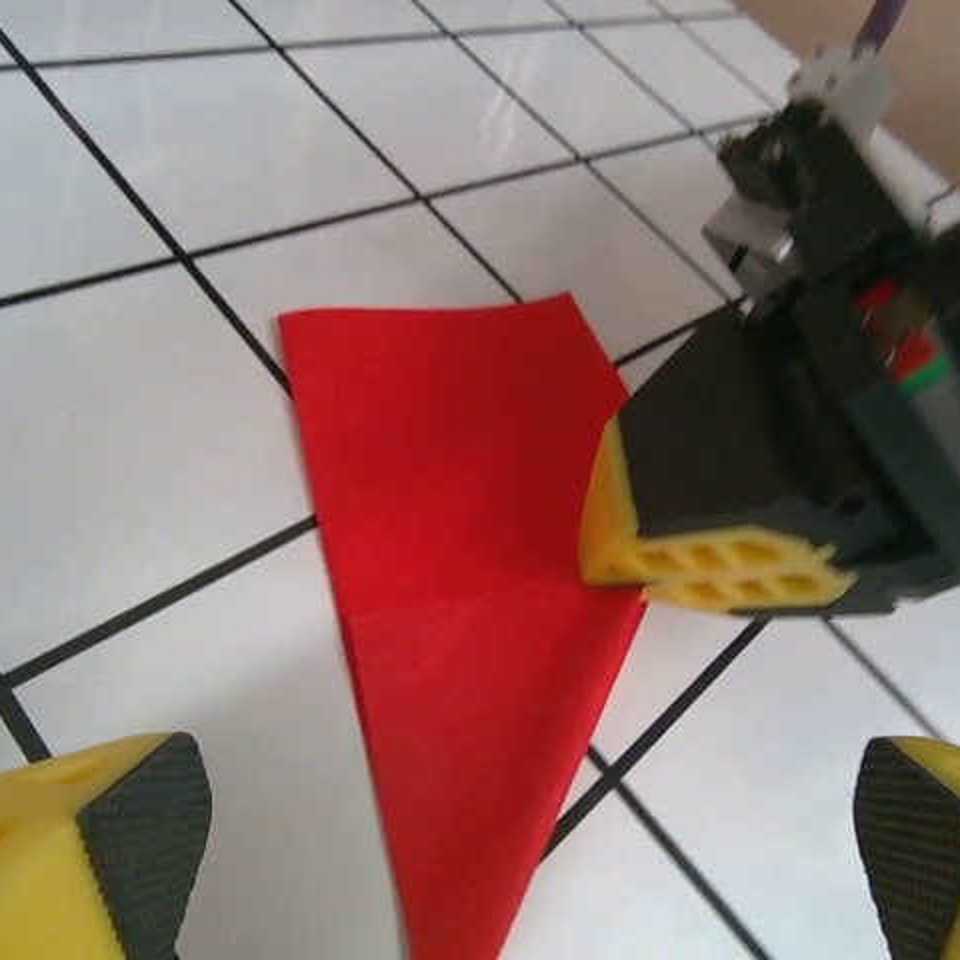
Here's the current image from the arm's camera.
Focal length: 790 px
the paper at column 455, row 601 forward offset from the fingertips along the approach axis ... 4.2 inches.
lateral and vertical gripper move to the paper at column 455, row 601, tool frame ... Left by 0.8 inches, down by 2.0 inches.
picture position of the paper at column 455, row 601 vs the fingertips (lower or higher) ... Higher.
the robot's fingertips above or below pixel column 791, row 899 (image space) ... Above.
